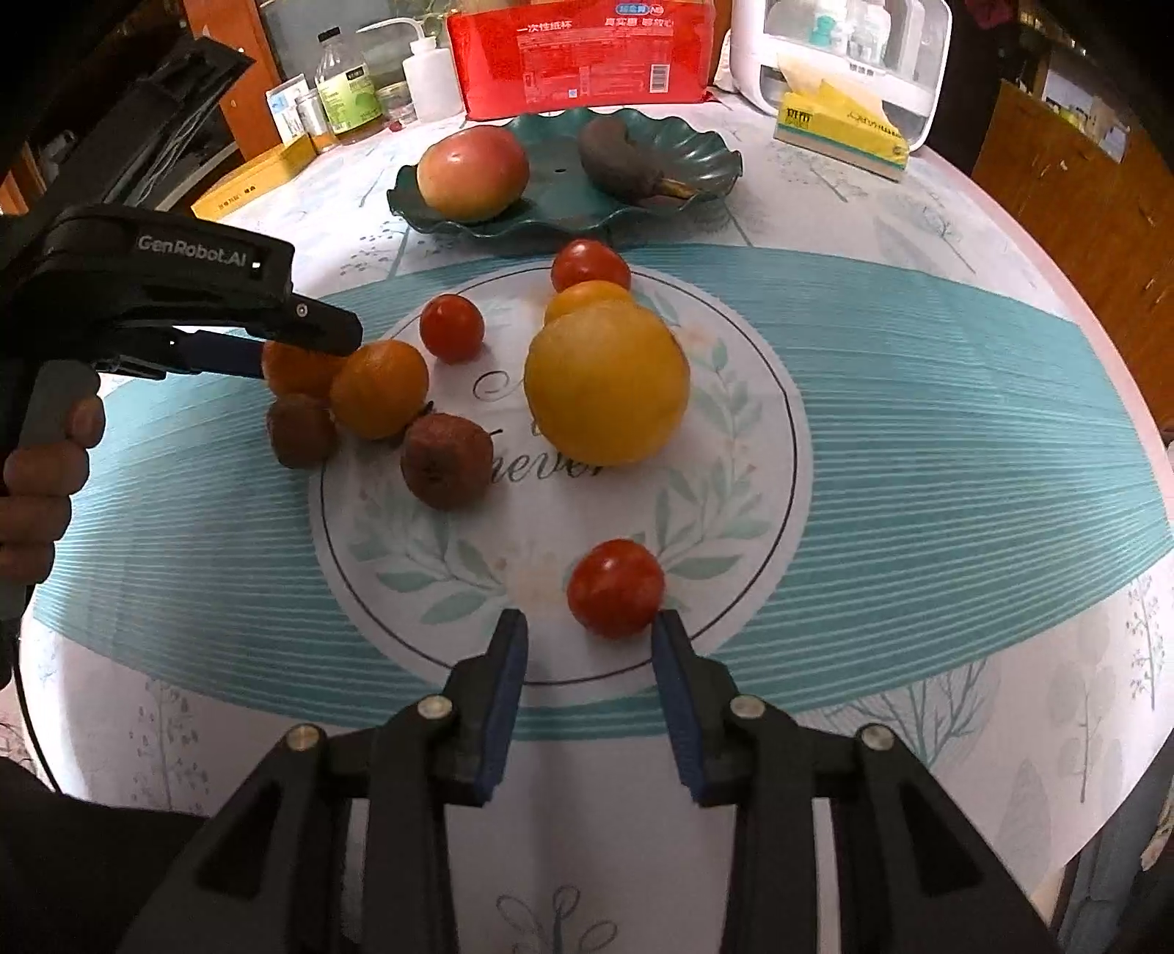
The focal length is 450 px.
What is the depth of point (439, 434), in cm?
13.5
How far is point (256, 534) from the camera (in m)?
0.15
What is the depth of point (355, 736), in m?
0.07
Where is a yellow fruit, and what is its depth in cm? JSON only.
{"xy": [605, 369], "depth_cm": 12.0}
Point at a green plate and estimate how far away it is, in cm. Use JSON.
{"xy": [560, 200], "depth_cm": 23.2}
